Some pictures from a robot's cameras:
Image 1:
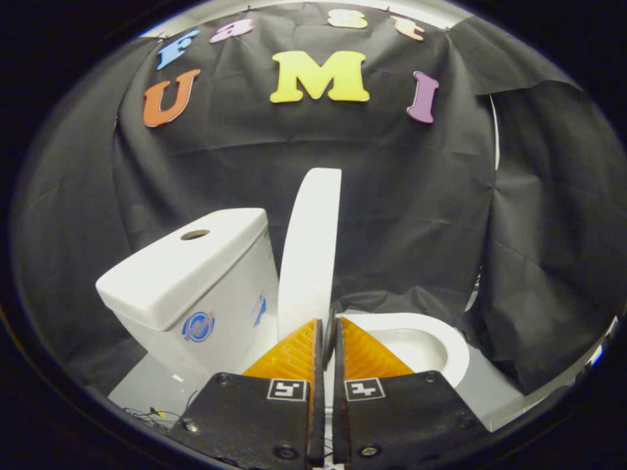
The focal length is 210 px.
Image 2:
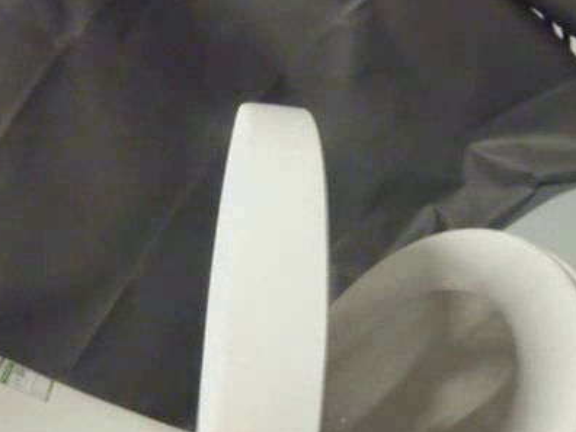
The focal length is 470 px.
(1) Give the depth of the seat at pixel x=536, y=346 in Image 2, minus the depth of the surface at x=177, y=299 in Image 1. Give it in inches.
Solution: 3.9 inches
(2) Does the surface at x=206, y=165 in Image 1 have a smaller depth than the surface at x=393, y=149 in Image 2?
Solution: Yes
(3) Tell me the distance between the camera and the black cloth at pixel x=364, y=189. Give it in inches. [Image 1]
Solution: 37.1 inches
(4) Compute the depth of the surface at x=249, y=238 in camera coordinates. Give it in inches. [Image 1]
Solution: 14.3 inches
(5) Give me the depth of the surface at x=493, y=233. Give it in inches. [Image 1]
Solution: 31.1 inches
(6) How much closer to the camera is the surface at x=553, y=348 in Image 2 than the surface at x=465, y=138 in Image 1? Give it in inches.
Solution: 19.6 inches
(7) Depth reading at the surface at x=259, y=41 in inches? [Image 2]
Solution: 36.9 inches
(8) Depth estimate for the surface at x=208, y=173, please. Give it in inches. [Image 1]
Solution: 33.9 inches
